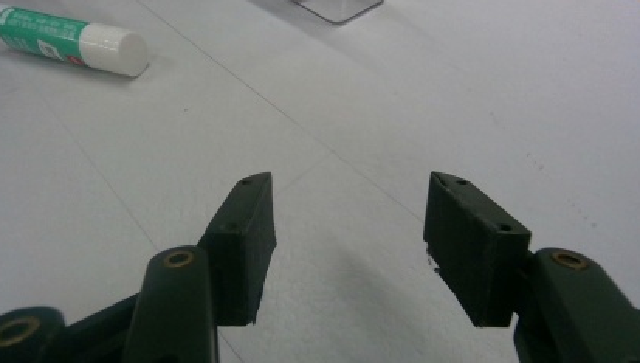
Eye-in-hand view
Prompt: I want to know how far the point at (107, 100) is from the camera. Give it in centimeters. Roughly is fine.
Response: About 19 centimeters

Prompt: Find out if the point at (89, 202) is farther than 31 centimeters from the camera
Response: No

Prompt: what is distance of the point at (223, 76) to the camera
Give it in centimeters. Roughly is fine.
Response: About 21 centimeters

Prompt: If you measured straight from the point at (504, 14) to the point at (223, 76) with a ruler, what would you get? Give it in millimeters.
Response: About 216 millimeters

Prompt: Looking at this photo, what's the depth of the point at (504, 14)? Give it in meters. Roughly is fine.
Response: About 0.26 meters

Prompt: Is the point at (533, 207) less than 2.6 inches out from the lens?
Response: No

